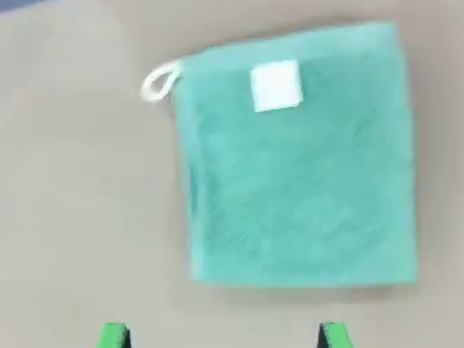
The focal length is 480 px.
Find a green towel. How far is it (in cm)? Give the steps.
Position in the image: (302, 190)
Edge pixels: (285, 36), (309, 286)
Size in the image = √((309 − 285)² + (286 − 36)²) = 251 px
Physical size ≈ 17.8 cm
Distance from the camera = focal length × physical size / size in the image = 480 × 17.8 / 251 = 34.0 cm
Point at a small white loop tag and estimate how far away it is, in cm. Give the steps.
Position in the image: (171, 70)
Edge pixels: (147, 100), (173, 61)
Size in the image = √((173 − 147)² + (100 − 61)²) = 47 px
Physical size ≈ 3.7 cm
Distance from the camera = focal length × physical size / size in the image = 480 × 3.7 / 47 = 37.8 cm
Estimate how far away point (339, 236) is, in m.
0.330
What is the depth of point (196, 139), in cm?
34.9
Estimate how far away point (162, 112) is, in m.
0.374
